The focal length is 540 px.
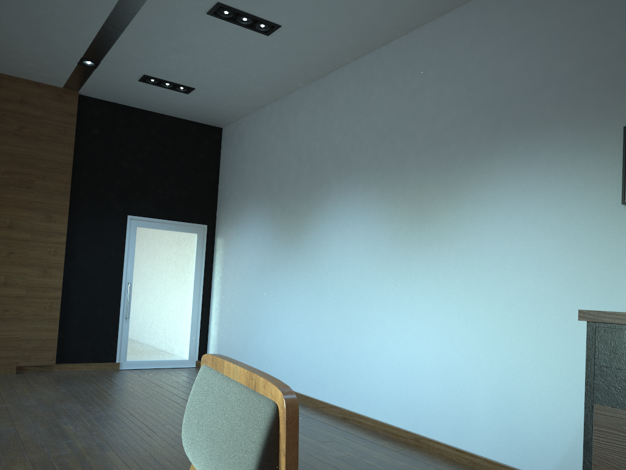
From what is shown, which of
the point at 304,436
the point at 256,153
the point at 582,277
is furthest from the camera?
the point at 256,153

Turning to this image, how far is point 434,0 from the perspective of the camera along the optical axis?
14.8ft

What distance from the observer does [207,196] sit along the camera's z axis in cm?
833

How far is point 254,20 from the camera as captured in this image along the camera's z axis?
5070 mm

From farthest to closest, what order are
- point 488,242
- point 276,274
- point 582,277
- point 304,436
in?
point 276,274, point 304,436, point 488,242, point 582,277

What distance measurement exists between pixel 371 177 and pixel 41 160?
4.40m

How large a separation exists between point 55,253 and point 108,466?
13.8ft

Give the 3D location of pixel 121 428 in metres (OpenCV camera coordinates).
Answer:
(-1.62, 1.42, 4.58)

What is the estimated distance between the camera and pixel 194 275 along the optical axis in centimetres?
821

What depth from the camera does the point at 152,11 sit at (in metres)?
4.97

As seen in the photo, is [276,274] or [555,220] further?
[276,274]

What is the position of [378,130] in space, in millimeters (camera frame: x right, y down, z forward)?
(647, -1272, 5328)

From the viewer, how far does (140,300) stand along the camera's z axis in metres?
7.77

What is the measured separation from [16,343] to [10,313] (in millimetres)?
392

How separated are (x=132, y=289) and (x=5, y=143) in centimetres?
245

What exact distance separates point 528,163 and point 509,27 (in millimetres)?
1105

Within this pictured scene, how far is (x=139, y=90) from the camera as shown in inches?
277

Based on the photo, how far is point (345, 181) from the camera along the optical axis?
5711mm

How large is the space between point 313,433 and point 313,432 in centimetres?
2

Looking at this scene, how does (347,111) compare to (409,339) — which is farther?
(347,111)

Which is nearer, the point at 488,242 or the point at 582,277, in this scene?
the point at 582,277

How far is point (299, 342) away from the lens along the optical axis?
619cm

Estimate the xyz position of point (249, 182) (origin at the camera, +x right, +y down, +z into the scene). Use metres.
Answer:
(-0.88, -1.09, 7.56)
